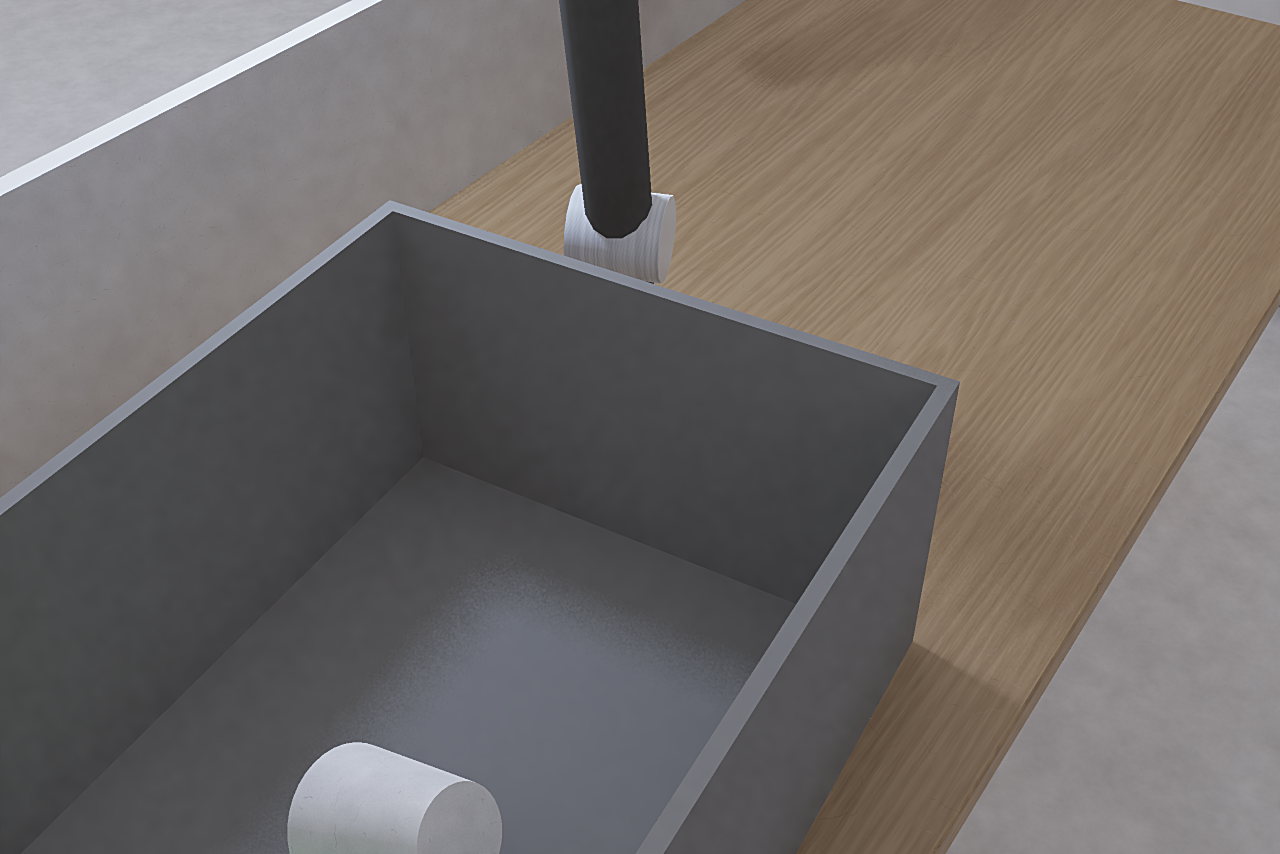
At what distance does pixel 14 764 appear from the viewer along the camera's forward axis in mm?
818

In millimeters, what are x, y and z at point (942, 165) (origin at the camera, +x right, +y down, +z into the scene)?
(299, -259, 1452)

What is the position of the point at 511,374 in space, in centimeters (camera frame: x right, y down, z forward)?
(-8.8, -3.6, 100.8)

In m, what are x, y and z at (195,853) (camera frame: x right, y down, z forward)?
(-0.256, 0.246, 0.847)

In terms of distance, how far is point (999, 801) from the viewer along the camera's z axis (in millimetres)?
1828

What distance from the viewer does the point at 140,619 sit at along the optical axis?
0.875 meters

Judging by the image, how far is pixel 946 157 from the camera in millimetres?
1464

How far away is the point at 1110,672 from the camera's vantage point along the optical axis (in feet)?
6.520

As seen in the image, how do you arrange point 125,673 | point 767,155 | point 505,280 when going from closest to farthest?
point 125,673, point 505,280, point 767,155

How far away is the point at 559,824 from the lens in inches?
33.97

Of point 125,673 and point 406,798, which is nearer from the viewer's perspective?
point 406,798

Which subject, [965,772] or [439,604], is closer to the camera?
[965,772]

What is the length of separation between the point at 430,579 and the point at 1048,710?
1179 mm

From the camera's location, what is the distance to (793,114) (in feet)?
5.026

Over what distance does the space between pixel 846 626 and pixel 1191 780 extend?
127.5 cm

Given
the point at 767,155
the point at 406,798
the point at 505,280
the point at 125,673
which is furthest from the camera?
the point at 767,155

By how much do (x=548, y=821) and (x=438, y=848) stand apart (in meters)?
0.126

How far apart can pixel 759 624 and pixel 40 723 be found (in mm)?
447

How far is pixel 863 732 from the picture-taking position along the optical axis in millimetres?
919

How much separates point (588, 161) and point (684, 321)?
0.197m

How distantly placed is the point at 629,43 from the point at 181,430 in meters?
0.376

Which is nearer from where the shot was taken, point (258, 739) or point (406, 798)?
point (406, 798)

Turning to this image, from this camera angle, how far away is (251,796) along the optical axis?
2.879ft
